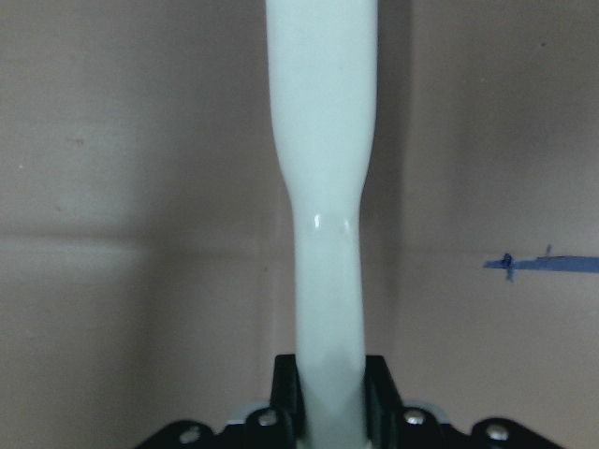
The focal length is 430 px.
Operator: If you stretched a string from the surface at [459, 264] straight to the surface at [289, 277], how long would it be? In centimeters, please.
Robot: 10.4cm
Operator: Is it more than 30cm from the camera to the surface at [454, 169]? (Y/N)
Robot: N
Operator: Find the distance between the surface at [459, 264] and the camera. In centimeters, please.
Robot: 26.7cm
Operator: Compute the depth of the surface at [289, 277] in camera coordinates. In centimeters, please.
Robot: 26.2cm
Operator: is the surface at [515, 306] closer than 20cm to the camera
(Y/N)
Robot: N
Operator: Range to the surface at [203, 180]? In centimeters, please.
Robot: 25.0cm
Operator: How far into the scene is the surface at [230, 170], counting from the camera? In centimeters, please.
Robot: 25.0cm
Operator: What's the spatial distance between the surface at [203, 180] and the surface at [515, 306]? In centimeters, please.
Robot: 20.7cm
